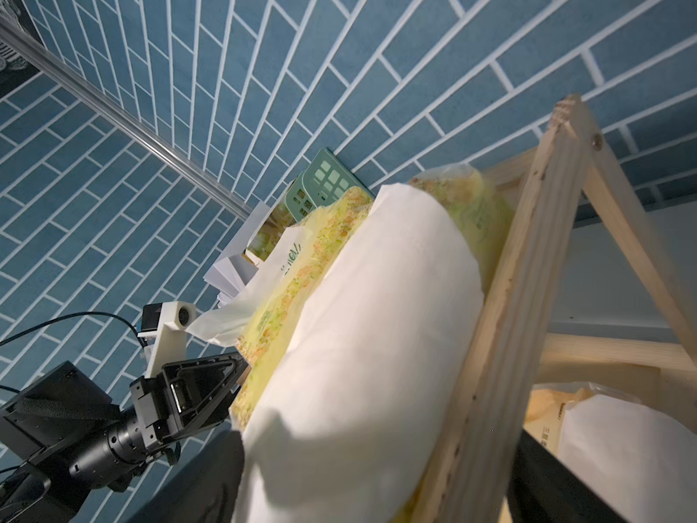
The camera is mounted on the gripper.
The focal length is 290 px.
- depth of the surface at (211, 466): 0.075 metres.
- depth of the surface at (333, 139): 0.495 metres.
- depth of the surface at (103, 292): 0.710 metres.
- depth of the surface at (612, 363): 0.239 metres.
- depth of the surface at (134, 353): 0.732 metres.
